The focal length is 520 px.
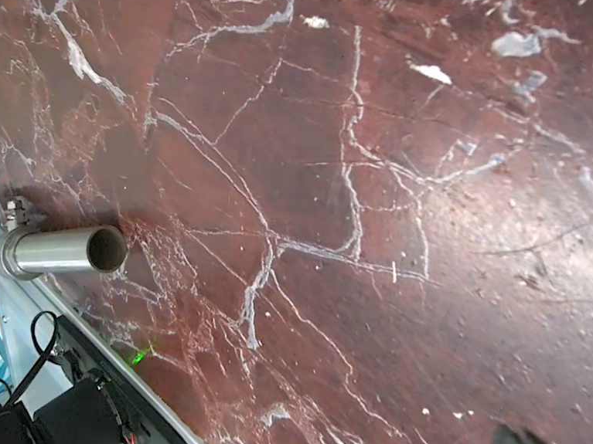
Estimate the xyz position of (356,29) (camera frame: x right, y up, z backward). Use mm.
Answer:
(21, 67, -189)

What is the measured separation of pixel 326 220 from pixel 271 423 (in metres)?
0.149

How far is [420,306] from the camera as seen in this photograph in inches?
8.67

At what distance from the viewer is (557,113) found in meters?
0.160

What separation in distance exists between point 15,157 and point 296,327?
13.34 inches

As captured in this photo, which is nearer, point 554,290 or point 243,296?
point 554,290

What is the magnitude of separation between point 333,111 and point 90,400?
1.166ft

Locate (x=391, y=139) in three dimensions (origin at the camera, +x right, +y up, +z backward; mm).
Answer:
(34, 30, -198)

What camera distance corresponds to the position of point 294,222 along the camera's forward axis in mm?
249

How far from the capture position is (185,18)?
0.244m

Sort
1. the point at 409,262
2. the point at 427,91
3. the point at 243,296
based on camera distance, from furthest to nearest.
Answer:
1. the point at 243,296
2. the point at 409,262
3. the point at 427,91

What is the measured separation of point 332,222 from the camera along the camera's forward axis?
0.766ft

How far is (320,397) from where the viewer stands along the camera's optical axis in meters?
0.286

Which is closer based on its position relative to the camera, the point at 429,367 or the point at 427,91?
the point at 427,91

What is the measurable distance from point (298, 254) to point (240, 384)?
118 millimetres

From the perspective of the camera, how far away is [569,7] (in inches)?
5.76

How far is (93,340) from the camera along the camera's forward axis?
0.481m

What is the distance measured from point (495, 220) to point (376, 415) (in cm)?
11.9

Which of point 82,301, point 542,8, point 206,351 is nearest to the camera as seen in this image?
point 542,8

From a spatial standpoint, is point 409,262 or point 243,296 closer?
point 409,262

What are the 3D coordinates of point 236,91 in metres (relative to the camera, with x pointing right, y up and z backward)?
(-0.029, 0.058, -0.241)

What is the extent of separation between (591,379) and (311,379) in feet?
0.443

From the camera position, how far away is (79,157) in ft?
1.227
